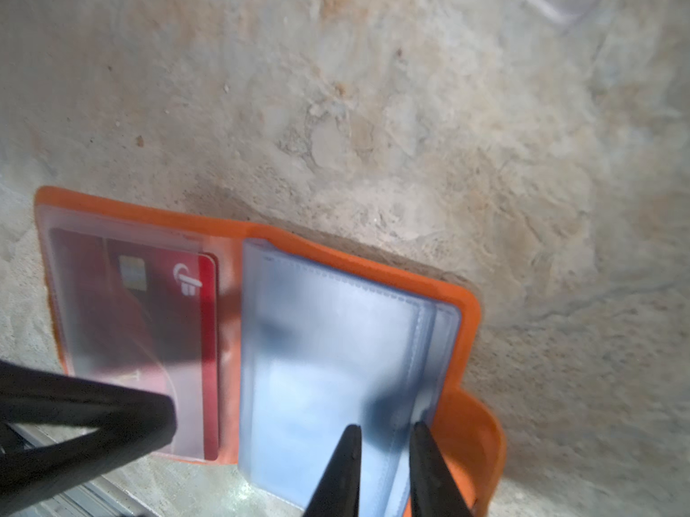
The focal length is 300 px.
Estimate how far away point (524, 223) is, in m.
0.08
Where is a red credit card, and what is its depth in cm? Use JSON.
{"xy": [134, 294], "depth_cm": 10.2}
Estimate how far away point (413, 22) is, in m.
0.07
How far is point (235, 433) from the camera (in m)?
0.12
